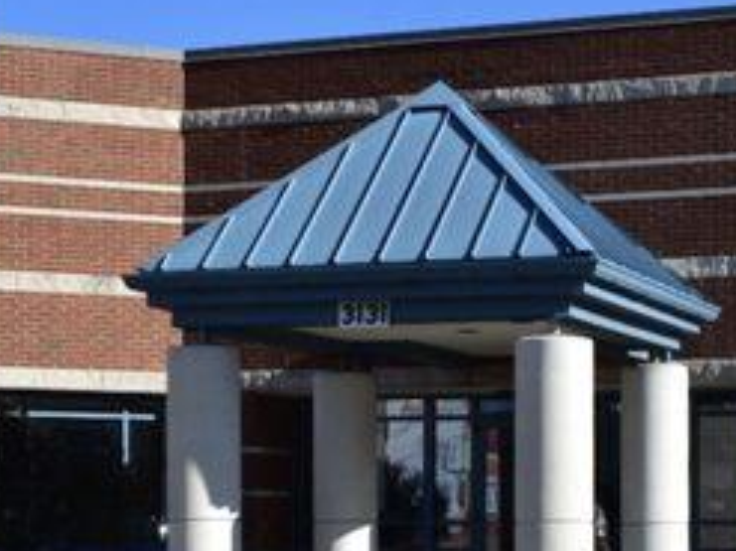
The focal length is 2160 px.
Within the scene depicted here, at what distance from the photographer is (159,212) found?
2471 centimetres

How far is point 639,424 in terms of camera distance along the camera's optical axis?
20.5 meters

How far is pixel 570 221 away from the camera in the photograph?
17.7 metres

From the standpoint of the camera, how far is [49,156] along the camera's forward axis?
79.4 ft

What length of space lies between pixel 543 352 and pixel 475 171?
190 cm

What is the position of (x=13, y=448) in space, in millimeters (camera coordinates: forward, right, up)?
(21741, -3579, -1744)

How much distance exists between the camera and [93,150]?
24.4 m

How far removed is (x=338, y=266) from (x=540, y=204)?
1.75 metres

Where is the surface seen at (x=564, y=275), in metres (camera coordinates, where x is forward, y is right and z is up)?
(17.22, 1.57, 0.00)

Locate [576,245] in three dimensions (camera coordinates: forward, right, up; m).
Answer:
(17.11, 1.65, 0.24)

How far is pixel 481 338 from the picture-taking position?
20129mm

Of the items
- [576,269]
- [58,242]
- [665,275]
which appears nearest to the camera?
[576,269]

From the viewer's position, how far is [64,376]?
24085 millimetres

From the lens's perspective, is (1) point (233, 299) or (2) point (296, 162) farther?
(2) point (296, 162)

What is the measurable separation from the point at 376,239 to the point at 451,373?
6.26 metres

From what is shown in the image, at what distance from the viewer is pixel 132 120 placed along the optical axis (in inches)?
969

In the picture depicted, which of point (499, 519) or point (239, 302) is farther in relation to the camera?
point (499, 519)

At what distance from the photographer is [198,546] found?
18624mm

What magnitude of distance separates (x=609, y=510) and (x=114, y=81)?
7443mm

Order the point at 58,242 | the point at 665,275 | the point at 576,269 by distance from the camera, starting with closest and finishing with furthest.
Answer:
the point at 576,269 < the point at 665,275 < the point at 58,242

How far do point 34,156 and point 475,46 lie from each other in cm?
506

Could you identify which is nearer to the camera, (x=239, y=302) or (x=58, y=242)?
(x=239, y=302)

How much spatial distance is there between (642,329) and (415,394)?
576cm
